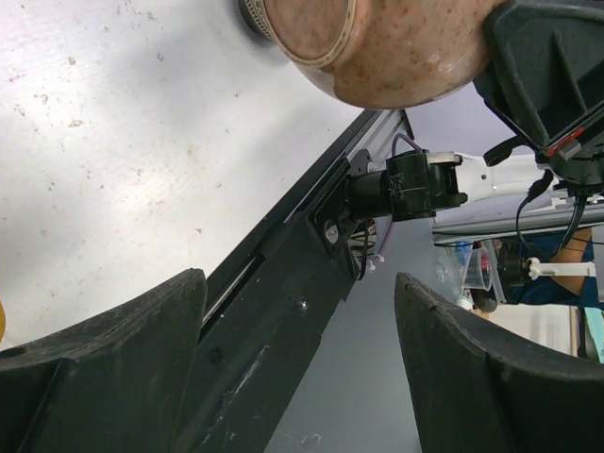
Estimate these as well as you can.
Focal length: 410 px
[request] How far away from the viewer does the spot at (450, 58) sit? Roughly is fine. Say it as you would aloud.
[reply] Sixteen centimetres.
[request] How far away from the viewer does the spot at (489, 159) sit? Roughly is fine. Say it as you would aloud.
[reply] Forty-five centimetres.
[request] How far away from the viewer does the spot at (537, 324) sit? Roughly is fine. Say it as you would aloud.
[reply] Two hundred fifty-nine centimetres.
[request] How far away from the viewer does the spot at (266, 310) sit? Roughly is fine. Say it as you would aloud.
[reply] Forty-two centimetres.
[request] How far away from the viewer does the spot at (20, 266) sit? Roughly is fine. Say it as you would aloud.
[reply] Twenty-five centimetres.
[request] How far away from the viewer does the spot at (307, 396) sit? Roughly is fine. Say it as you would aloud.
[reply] Forty-five centimetres.
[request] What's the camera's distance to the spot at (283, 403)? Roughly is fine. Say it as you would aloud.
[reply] Forty-two centimetres.
